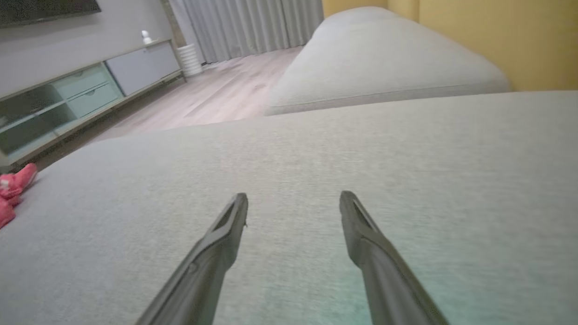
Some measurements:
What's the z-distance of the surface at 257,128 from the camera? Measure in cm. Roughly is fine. 35
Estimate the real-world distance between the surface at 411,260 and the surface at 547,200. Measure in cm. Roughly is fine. 11
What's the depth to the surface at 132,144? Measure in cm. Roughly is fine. 41
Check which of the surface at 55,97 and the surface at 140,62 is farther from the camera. surface at 140,62
